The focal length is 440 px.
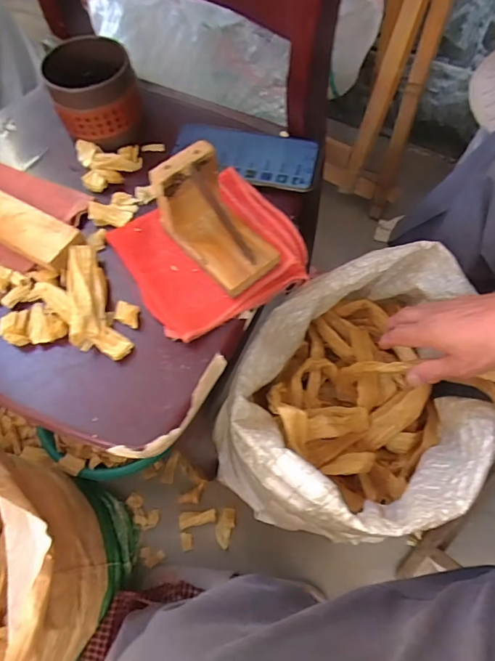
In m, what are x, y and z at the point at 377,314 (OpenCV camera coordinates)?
(0.183, -0.023, 0.615)

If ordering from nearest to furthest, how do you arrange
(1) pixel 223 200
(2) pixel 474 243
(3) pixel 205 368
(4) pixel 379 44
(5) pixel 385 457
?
(3) pixel 205 368 < (1) pixel 223 200 < (2) pixel 474 243 < (5) pixel 385 457 < (4) pixel 379 44

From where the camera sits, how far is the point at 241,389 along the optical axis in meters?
0.451

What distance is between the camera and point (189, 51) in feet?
2.030

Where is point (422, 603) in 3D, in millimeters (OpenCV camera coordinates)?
(143, 223, 359)

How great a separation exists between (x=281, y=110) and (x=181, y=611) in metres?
0.687

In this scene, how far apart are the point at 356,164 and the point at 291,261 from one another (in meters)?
0.548

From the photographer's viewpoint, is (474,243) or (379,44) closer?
(474,243)

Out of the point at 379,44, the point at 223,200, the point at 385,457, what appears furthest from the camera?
the point at 379,44

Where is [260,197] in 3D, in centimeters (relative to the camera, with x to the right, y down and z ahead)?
(1.3, -13.7, 45.4)

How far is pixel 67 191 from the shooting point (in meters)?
0.462

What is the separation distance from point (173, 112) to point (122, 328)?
0.290 meters

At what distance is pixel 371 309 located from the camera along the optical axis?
0.622m

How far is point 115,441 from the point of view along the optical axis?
35.6cm

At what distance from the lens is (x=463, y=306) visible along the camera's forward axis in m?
0.414

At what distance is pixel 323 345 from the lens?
0.626 meters

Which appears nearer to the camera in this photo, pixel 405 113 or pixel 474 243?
pixel 474 243

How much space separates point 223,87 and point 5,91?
37.1 cm

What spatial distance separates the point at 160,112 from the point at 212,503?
1.941ft

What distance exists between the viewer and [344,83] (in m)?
0.753

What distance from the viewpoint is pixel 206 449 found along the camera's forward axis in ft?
2.284

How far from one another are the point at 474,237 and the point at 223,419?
0.447m

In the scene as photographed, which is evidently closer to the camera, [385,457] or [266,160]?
[266,160]
